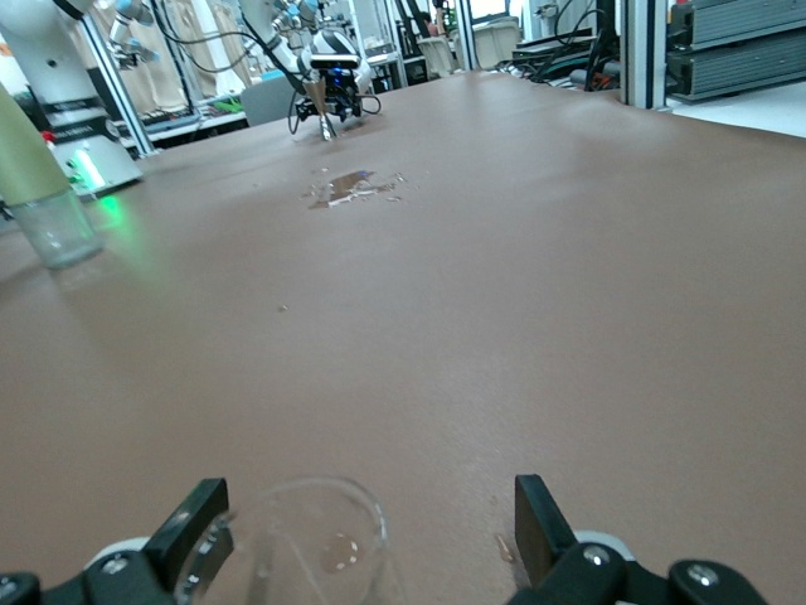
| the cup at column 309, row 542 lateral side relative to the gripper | Left. |
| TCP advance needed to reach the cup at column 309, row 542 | 2 cm. |
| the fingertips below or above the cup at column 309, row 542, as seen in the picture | Above. |
